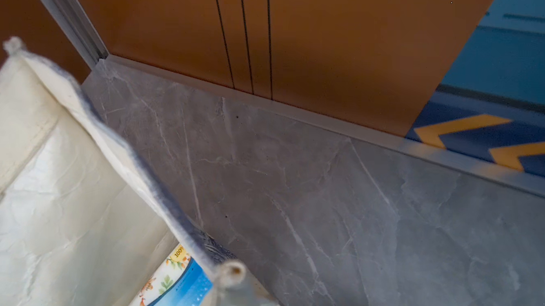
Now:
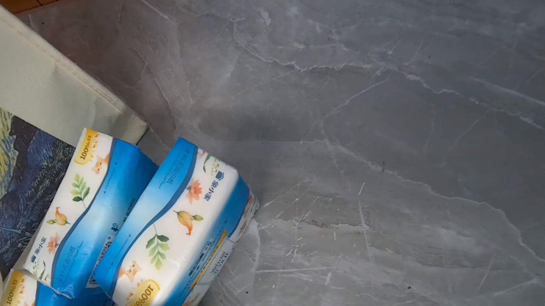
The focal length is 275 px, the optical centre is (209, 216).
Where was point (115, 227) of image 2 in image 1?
out of view
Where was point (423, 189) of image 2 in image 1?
out of view
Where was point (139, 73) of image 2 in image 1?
[339, 244]
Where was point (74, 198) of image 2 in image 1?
out of view
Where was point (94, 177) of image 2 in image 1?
out of view
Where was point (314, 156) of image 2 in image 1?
out of view
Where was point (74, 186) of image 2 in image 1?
out of view
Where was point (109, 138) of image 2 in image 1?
out of view
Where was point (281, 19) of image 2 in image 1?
[533, 293]
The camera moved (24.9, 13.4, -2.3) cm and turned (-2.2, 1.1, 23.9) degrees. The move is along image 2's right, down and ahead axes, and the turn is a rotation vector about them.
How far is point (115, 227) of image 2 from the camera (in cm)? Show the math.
Same point in image 1: out of view, so can't triangulate
Estimated depth ≈ 24.2 cm
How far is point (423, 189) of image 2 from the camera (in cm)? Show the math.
Same point in image 1: out of view, so can't triangulate
Estimated depth ≈ 23.7 cm
